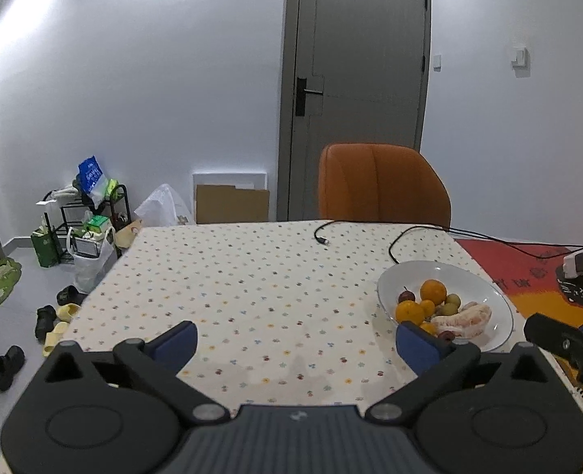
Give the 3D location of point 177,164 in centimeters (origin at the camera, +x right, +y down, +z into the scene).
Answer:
(-69.9, -44.9, 174.0)

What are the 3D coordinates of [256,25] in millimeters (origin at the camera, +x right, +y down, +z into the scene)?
(-204, -1212, 1420)

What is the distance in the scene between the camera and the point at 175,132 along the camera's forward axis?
65.23 inches

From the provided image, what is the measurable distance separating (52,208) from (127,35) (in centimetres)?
120.1

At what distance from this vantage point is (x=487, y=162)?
1.127 metres

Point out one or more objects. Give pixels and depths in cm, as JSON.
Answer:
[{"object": "orange chair", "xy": [383, 183], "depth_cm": 84.8}, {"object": "white plate", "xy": [481, 281], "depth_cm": 41.2}]

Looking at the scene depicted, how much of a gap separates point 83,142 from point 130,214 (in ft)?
2.028

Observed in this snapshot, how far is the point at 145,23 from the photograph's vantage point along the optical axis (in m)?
1.329

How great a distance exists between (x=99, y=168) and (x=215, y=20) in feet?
3.870

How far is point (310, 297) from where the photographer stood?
1.416 feet

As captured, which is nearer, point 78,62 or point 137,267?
point 137,267

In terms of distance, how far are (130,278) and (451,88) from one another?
1.684 meters

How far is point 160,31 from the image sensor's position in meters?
1.369

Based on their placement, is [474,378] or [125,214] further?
[125,214]

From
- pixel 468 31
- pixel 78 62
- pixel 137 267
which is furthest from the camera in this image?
pixel 78 62

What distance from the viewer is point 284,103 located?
64.26 inches

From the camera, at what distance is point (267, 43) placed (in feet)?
4.834

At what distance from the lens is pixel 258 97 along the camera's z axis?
1.615m
